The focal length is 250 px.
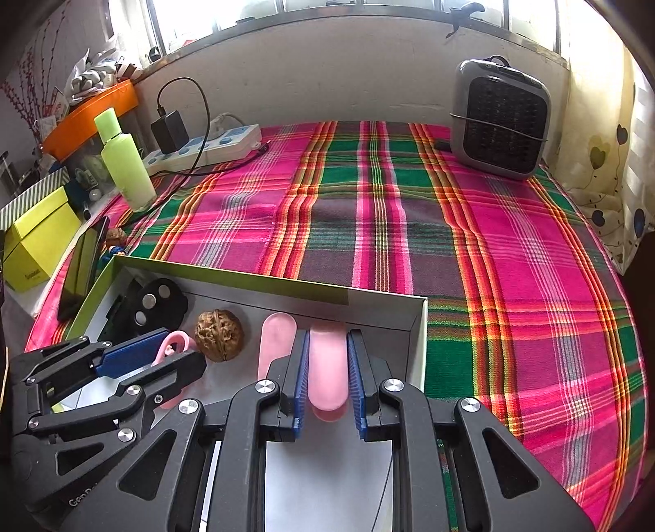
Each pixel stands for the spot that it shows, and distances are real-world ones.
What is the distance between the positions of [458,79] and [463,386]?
0.278m

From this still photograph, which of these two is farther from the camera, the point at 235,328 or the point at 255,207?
the point at 255,207

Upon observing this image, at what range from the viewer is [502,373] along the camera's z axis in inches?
4.33

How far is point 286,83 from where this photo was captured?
0.368 m

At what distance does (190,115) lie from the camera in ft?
1.357

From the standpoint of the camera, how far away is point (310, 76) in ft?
1.162

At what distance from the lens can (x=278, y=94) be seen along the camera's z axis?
15.22 inches

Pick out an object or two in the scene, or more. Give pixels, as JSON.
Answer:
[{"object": "yellow box", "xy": [33, 242]}]

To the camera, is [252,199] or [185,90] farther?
[185,90]

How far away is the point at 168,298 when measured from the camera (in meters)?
0.148

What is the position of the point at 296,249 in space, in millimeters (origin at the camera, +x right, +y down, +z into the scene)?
(-21, -19, 186)

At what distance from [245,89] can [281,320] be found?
48.5cm

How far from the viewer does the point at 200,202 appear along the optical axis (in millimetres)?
242

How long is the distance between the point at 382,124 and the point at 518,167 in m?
0.215

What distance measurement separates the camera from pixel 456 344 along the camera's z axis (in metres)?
0.127

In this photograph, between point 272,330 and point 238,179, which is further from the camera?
point 238,179

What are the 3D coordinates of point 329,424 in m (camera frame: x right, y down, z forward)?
(0.002, 0.075, 0.110)

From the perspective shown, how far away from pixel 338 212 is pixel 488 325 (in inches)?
5.58
